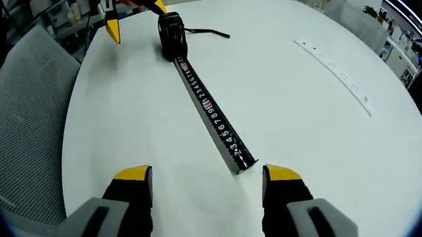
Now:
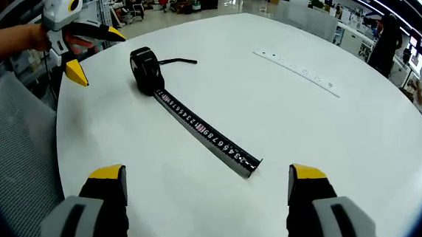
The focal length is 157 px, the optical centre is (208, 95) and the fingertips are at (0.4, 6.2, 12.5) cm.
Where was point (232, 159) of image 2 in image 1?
[226, 149]
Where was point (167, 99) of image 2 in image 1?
[185, 67]
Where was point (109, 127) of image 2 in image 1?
[123, 85]
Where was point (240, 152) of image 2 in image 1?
[238, 143]
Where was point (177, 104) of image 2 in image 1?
[192, 74]
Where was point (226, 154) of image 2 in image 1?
[222, 141]
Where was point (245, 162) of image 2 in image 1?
[239, 156]
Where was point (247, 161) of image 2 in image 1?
[241, 155]
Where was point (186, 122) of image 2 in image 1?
[194, 95]
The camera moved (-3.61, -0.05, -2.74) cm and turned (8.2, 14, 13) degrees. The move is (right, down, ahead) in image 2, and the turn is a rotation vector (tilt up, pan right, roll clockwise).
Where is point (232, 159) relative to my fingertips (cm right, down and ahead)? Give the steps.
In image 1: (226, 149)
Lens distortion: small
Without the rotation = (226, 149) rotated by (-8.2, -14, -13) degrees = (203, 174)
Parallax in x = 203 - 232 = -29 px
Pixels from centre = 203 - 208 = -5 px
Depth = (focal length · move right - pixels from centre · move ahead) / parallax = (157 · (-3.61) - (-5) · (-2.74)) / (-29) = (-566.77 - 13.7) / (-29) = -580.47 / (-29) = 20.0 cm
Right of the camera ≈ 3.3 cm
Down from the camera ≈ 8.8 cm
From the fingertips = (right, down, depth) - fingertips = (3.3, 8.8, 20.0) - (0.4, 6.2, 12.5) = (2.9, 2.6, 7.5) cm
Would closing now pinch that exact spot? no
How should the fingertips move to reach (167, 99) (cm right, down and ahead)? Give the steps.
In image 1: (185, 67)
Lens distortion: small
Without the rotation = (185, 67) rotated by (-8.2, -14, -13) degrees = (141, 99)
Parallax in x = 141 - 167 = -26 px
Pixels from centre = 141 - 208 = -67 px
Depth = (focal length · move right - pixels from centre · move ahead) / parallax = (157 · (-3.61) - (-67) · (-2.74)) / (-26) = (-566.77 - 183.58) / (-26) = -750.35 / (-26) = 28.9 cm
Right of the camera ≈ -7.8 cm
Down from the camera ≈ 0.7 cm
From the fingertips = (right, down, depth) - fingertips = (-7.8, 0.7, 28.9) - (0.4, 6.2, 12.5) = (-8.2, -5.5, 16.4) cm
Would closing now pinch that exact spot? no
